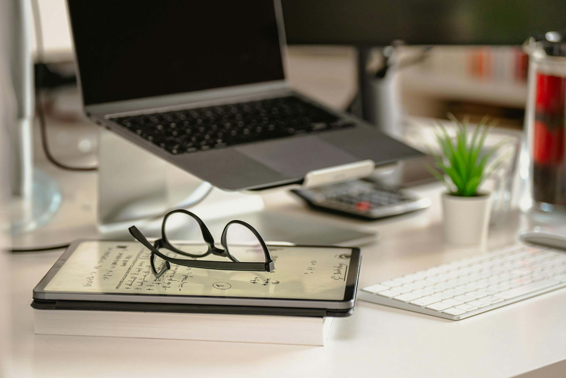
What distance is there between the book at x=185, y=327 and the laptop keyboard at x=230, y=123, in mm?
Around 294mm.
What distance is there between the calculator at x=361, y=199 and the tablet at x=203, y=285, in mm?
Around 357mm.
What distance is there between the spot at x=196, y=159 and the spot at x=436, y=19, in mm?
Around 331mm.
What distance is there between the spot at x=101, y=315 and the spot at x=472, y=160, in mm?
Around 393mm.
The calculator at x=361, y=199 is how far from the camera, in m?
Maybe 1.044m.
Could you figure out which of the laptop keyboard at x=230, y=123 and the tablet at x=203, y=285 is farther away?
The laptop keyboard is farther.
